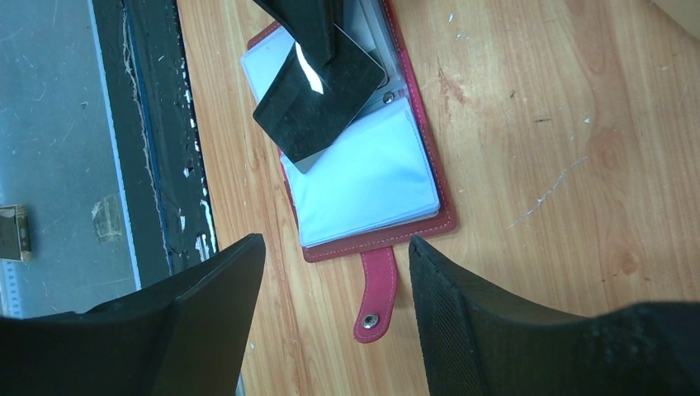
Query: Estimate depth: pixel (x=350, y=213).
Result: 206mm
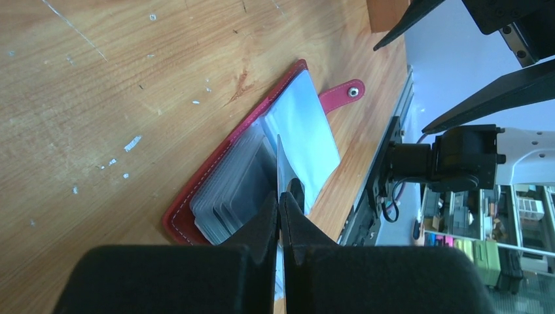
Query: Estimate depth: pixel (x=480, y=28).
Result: 200mm
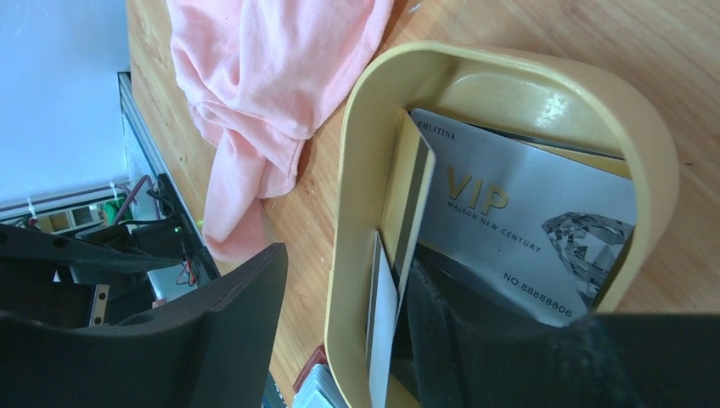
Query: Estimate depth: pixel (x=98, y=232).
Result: 443mm
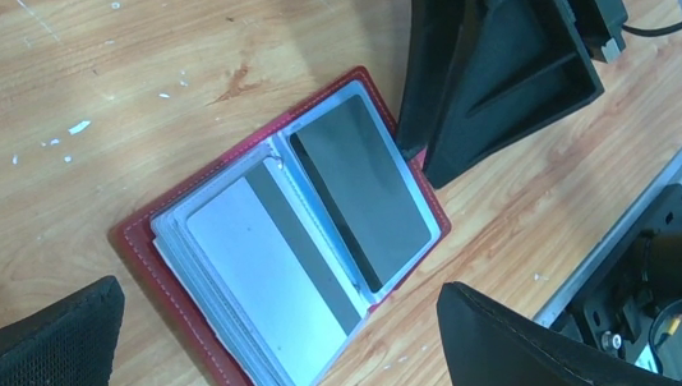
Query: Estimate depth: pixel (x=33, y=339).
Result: 94mm
